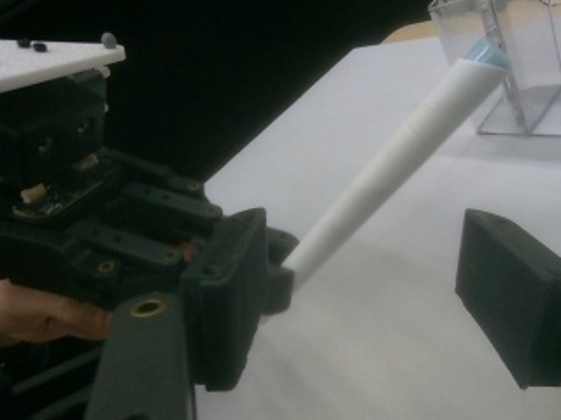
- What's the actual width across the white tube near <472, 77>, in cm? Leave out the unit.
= 1.1
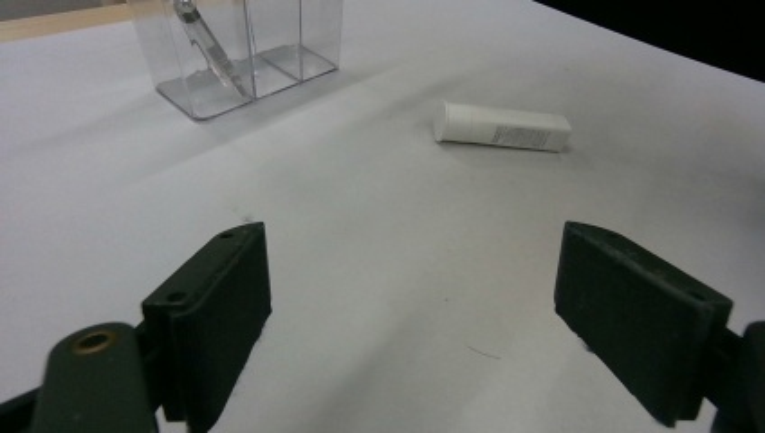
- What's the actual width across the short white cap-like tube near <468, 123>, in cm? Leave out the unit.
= 2.2
